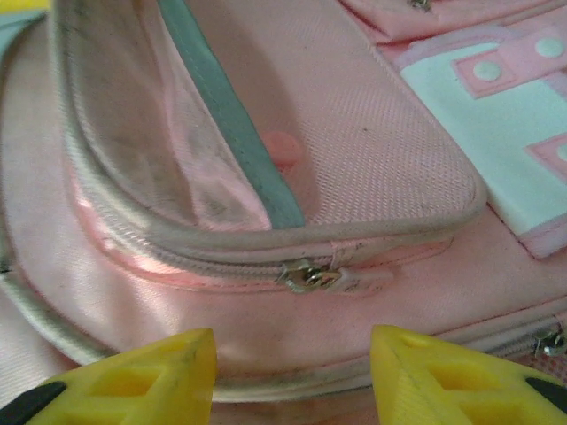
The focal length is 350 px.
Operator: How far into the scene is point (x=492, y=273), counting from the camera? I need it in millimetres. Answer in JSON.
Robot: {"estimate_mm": 121}
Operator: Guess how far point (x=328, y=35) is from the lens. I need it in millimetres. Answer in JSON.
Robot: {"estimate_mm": 182}
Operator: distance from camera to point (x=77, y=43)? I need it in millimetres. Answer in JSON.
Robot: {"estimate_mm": 98}
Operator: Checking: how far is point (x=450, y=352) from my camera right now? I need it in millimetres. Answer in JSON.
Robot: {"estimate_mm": 72}
